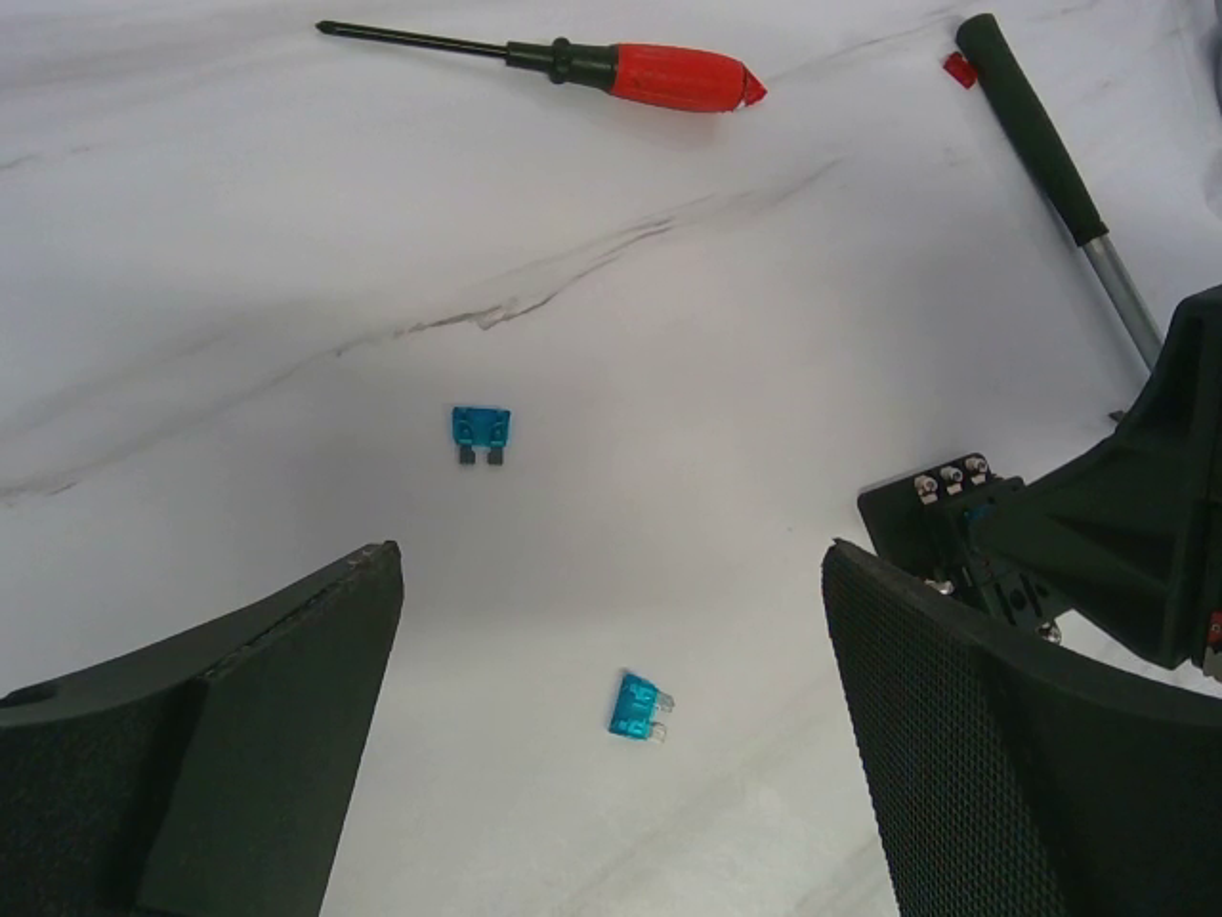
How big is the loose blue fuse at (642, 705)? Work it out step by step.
True size ~ 1.9 cm
Edge pixels: (633, 740), (650, 681)
Apparent size = sqrt((650 - 633)**2 + (740 - 681)**2) = 61 px
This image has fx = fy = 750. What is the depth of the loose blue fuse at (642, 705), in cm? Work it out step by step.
Depth = focal length * true size / apparent size = 750 * 1.9 / 61 = 23.4 cm
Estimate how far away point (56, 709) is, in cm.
6.7
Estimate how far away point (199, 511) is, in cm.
21.3
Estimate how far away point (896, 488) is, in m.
0.296
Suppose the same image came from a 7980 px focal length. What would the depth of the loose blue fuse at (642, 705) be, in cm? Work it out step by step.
Depth = focal length * true size / apparent size = 7980 * 1.9 / 61 = 248.6 cm
